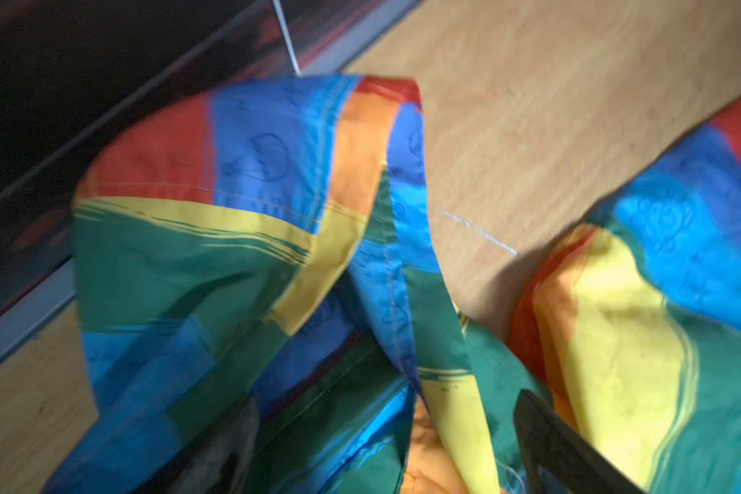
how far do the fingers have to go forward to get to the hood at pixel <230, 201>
around 5.5 cm
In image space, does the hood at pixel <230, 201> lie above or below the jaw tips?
above
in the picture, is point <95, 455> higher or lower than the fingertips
lower
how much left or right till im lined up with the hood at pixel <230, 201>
6.3 cm left
